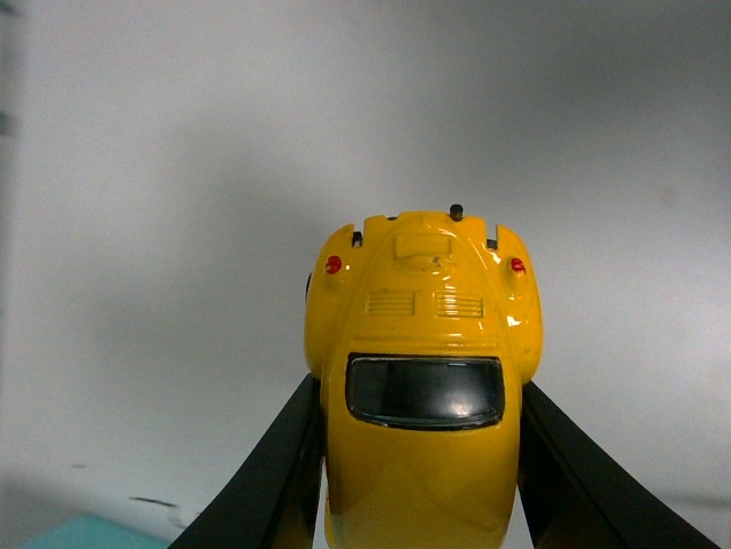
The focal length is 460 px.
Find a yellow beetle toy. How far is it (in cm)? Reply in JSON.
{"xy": [424, 378], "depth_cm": 7.5}
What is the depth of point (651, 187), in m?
0.235
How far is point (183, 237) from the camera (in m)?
0.308
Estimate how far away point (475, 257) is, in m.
0.082
